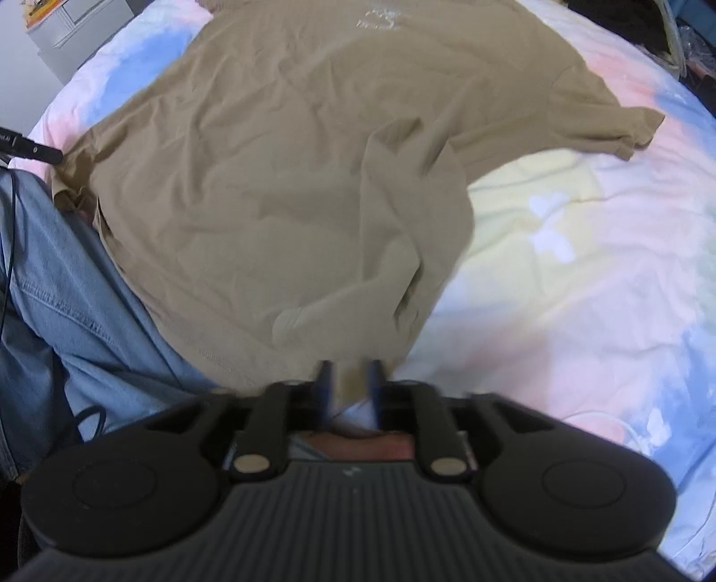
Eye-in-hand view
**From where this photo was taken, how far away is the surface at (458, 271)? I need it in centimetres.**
Estimated at 24.6cm.

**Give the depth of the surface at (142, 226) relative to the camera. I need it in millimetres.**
Somewhere near 266mm.

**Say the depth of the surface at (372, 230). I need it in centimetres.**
24.7cm from the camera.

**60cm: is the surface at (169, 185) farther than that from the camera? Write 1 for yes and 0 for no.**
0

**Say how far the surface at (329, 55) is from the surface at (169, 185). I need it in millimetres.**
Around 228mm.

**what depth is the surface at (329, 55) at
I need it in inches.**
About 12.3in.

